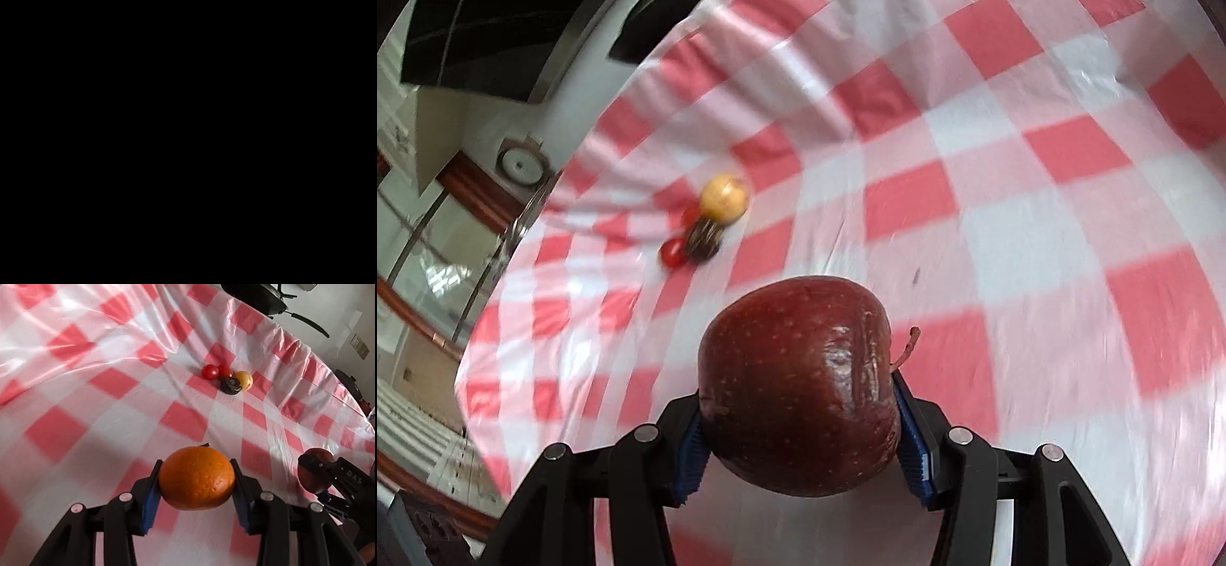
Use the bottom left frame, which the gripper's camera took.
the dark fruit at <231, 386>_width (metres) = 0.044
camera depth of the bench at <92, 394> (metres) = 0.180
